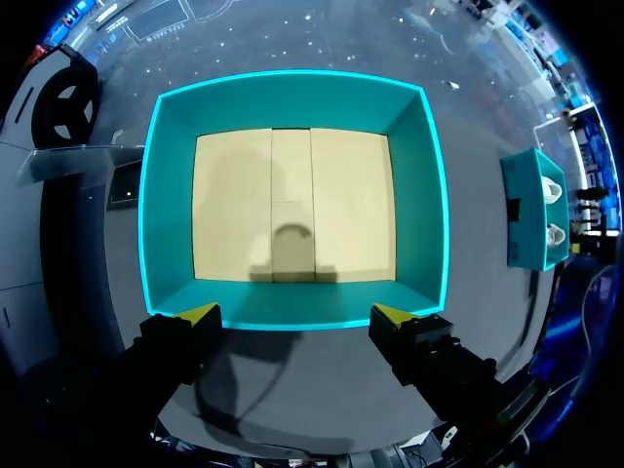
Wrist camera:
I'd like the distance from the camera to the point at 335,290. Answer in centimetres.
29 centimetres
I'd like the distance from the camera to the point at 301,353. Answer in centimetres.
34 centimetres
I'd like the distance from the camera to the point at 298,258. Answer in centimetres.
33 centimetres
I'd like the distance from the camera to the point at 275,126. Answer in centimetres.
32 centimetres
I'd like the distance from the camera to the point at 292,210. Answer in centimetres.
33 centimetres
